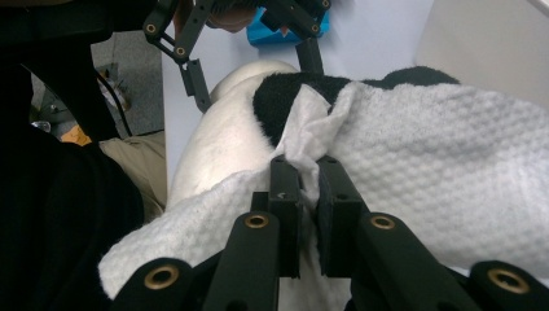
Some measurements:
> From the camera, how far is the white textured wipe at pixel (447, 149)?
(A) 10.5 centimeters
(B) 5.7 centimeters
A
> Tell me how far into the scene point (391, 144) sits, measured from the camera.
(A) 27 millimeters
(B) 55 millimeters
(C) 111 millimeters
C
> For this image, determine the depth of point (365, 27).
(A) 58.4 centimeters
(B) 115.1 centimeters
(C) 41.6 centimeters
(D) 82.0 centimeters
C
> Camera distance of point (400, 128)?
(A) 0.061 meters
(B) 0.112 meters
B
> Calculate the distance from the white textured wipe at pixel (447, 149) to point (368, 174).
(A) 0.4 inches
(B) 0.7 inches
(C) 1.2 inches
C
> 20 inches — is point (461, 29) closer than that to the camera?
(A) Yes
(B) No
A
